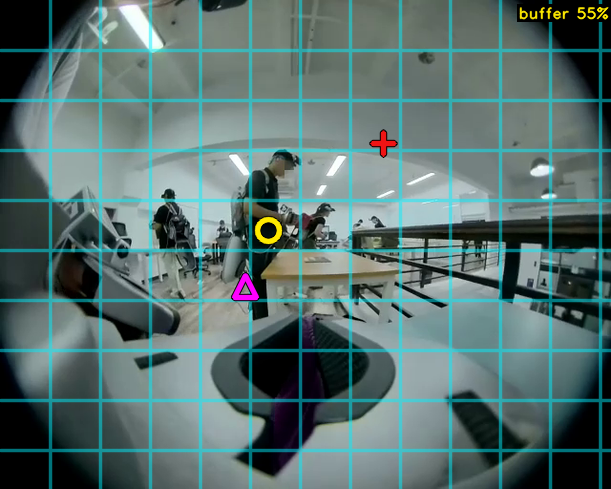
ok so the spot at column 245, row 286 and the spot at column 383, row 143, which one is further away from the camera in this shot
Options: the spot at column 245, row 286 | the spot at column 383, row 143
the spot at column 245, row 286
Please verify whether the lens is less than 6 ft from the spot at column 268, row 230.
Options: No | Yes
Yes
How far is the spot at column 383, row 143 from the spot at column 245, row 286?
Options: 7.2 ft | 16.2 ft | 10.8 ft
10.8 ft
